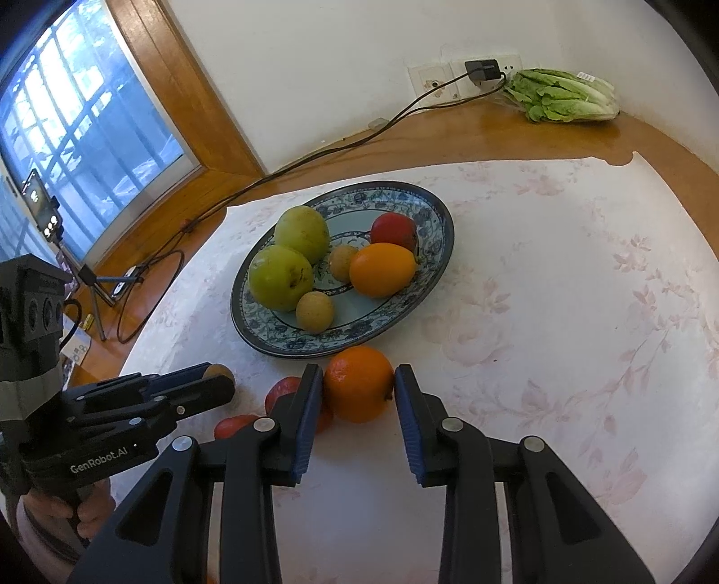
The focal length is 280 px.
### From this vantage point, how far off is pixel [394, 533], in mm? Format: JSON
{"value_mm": 89}

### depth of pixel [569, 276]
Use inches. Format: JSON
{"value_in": 5.1}

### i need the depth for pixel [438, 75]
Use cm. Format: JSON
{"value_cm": 37.8}

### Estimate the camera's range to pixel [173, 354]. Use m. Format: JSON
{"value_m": 0.224}

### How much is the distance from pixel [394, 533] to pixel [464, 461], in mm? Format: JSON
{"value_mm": 67}

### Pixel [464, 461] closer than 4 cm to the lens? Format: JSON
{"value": false}

